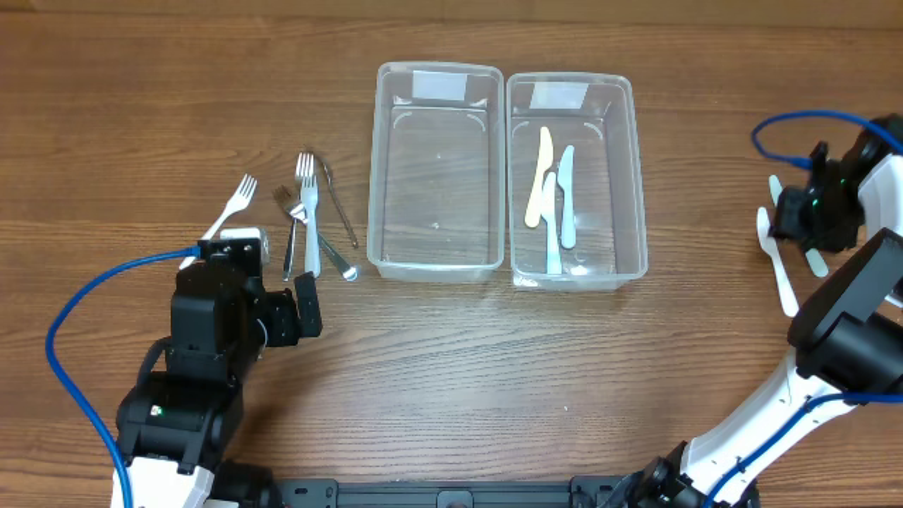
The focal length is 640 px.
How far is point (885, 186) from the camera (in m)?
0.644
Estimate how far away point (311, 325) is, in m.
0.692
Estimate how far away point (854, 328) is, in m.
0.539
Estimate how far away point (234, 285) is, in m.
0.544
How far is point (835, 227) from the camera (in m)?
0.804
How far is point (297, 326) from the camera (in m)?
0.679
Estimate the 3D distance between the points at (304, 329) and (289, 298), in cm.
5.0
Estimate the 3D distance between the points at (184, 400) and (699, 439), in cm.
52.6
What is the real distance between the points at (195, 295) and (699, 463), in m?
0.523
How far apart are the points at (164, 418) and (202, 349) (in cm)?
6.3
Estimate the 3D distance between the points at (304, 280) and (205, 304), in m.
0.165
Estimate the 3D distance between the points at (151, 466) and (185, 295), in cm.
13.1
